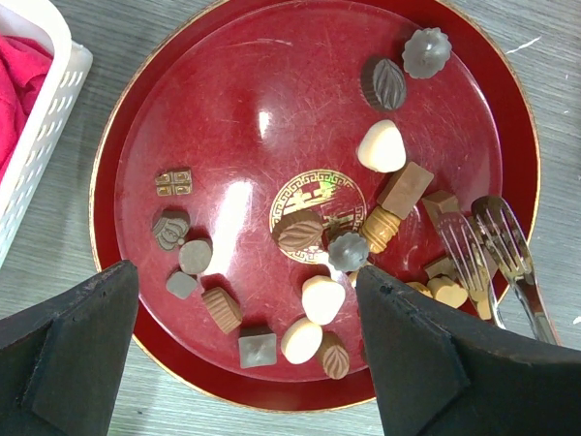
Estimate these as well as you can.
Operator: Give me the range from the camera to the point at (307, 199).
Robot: roughly 0.296 metres
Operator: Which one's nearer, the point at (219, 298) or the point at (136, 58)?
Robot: the point at (136, 58)
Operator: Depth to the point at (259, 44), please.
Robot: roughly 0.258 metres
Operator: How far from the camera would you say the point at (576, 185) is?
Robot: roughly 0.341 metres
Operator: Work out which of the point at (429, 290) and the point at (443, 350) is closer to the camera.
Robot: the point at (443, 350)
